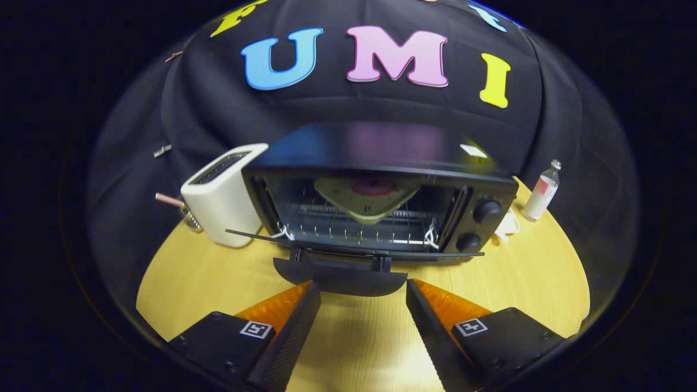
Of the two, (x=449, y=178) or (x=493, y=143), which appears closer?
(x=449, y=178)

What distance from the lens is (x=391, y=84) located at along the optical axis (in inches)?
22.14

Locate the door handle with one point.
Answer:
[340,277]

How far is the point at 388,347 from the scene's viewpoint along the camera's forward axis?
0.152m

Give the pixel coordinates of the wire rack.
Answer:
(356, 224)

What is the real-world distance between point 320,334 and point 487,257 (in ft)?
1.001

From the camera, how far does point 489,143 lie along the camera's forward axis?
651 millimetres

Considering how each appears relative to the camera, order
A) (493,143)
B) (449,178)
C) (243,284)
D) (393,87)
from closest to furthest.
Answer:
(449,178), (243,284), (393,87), (493,143)

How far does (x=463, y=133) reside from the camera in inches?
25.32

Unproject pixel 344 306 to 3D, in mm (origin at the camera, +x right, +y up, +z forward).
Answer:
(-9, -169, 214)

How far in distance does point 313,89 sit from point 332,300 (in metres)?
0.720

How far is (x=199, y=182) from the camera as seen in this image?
0.853 ft

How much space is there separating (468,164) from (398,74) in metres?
0.590

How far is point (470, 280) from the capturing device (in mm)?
223

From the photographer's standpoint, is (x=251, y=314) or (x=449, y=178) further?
(x=449, y=178)

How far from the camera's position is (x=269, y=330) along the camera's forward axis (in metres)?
0.061

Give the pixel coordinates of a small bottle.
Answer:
(543, 190)

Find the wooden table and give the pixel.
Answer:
(530,282)

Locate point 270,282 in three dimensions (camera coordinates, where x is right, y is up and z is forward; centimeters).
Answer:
(-12.5, -15.2, 25.1)

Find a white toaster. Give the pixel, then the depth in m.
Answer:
[222,194], 0.270 m

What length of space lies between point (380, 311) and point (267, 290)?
170 mm

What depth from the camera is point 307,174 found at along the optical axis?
0.180 meters

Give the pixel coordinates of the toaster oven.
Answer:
(385, 194)
